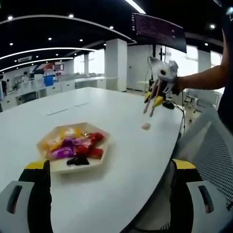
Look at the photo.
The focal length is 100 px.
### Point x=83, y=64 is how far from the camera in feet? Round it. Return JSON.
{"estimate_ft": 17}

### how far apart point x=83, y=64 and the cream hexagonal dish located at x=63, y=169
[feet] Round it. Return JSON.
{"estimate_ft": 20}

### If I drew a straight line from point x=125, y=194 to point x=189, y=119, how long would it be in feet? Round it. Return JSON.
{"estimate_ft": 10}

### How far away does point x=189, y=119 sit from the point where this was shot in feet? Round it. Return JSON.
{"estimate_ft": 8}

